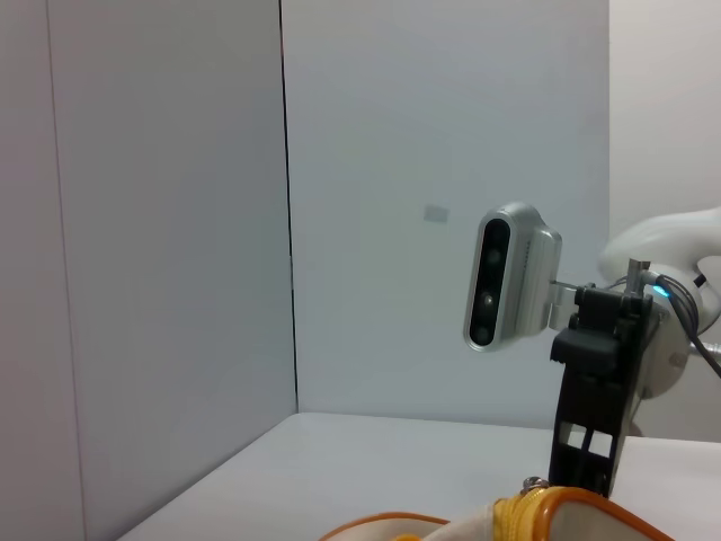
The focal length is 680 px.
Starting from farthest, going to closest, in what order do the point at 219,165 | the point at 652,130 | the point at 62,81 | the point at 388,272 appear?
the point at 652,130 → the point at 388,272 → the point at 219,165 → the point at 62,81

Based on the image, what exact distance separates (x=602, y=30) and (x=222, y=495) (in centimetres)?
66.5

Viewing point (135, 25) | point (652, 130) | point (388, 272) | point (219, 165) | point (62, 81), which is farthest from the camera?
point (652, 130)

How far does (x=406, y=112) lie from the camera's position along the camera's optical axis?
0.889 meters

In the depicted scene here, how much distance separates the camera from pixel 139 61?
65.7cm

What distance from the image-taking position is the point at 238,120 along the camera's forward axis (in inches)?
32.67

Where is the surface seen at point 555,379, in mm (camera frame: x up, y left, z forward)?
(-130, -250, 849)

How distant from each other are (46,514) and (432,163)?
1.918 ft

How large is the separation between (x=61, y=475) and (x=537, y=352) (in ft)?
1.821

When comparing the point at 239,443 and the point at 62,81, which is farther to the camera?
the point at 239,443

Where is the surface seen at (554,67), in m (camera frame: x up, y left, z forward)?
(0.246, -0.240, 0.823)

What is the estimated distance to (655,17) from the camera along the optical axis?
1.605 meters

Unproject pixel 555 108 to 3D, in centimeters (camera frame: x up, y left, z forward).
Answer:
(19.7, -24.3, 82.6)

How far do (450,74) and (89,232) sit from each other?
49.3 centimetres

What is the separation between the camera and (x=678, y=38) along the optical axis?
1574mm

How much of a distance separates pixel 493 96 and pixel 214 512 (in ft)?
1.879

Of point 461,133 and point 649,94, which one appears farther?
point 649,94

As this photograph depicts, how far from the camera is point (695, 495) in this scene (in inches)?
25.27

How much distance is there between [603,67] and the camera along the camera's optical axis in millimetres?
808

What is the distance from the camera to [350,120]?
916 millimetres

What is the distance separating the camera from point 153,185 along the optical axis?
26.51 inches

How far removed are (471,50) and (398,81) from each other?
99mm

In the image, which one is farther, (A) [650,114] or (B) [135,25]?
(A) [650,114]
